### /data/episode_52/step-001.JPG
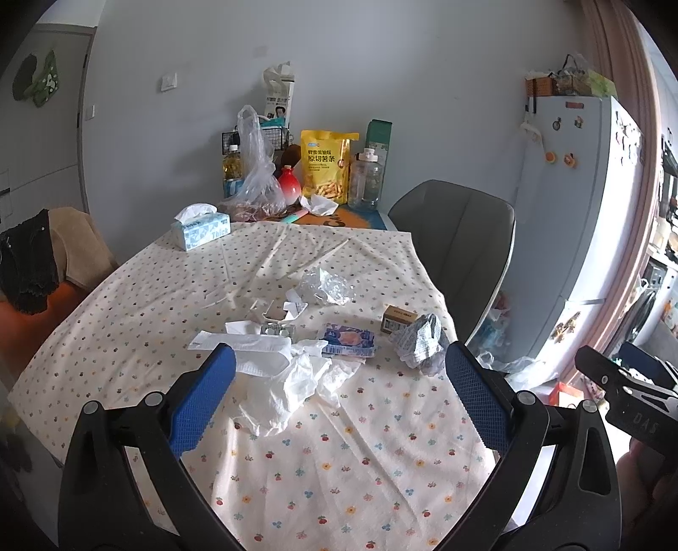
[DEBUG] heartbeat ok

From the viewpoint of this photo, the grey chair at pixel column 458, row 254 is 81.7 centimeters away.
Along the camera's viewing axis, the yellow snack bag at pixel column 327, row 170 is 88.9 centimeters out.
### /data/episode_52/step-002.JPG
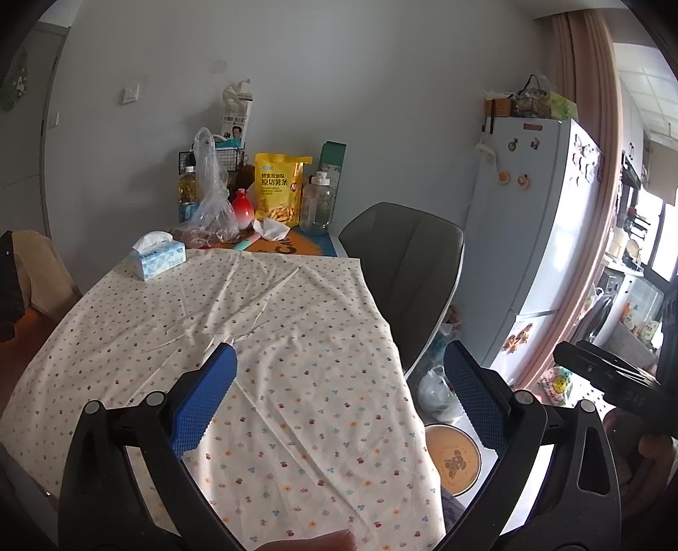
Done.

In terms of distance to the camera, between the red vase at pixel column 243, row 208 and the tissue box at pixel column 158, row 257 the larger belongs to the red vase.
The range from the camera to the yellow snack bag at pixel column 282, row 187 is 90.1 centimeters.
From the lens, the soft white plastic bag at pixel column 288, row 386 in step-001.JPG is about 22.3 centimeters away.
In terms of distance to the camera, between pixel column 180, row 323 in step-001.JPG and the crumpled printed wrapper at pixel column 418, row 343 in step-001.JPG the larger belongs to pixel column 180, row 323 in step-001.JPG.
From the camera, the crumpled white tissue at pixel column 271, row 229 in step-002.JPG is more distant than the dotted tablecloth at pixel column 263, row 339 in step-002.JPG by 47.0 centimeters.
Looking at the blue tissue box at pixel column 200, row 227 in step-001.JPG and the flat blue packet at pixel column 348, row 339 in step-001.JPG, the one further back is the blue tissue box.
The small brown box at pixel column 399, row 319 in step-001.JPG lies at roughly 34.7 centimeters from the camera.
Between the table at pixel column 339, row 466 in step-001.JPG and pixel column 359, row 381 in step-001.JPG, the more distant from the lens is pixel column 359, row 381 in step-001.JPG.
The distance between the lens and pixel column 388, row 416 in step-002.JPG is 31.6 centimeters.
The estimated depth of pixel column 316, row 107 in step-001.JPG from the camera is 96.1 centimeters.
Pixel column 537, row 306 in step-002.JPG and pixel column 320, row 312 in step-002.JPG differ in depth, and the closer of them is pixel column 320, row 312 in step-002.JPG.
